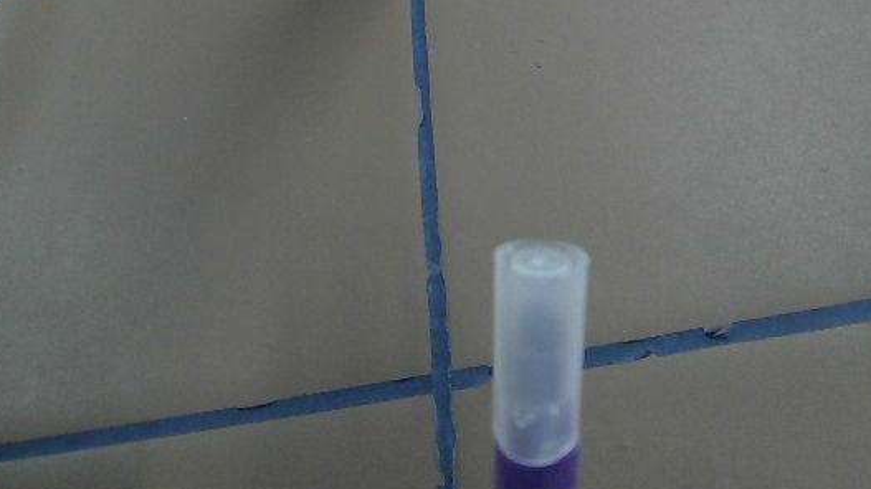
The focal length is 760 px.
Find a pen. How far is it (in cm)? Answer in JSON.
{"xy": [539, 276], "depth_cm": 12.6}
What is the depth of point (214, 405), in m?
0.395
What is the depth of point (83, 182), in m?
0.515
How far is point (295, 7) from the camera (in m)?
0.559
